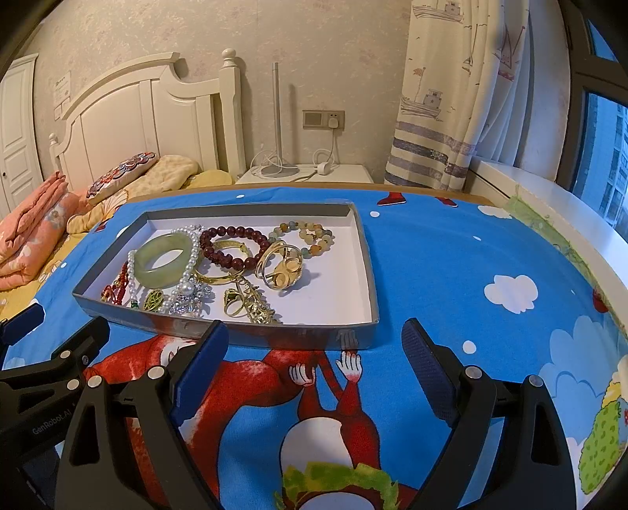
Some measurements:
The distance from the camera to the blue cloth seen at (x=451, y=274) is 22.3 centimetres.
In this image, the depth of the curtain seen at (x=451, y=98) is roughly 51.8 centimetres.
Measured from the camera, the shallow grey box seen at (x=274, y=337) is 15.1 centimetres away.
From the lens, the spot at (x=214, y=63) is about 71.8 centimetres away.
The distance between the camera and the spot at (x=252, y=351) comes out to 16.1 centimetres.
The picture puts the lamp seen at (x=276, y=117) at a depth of 82.8 centimetres.
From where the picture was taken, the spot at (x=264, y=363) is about 15.4 centimetres away.
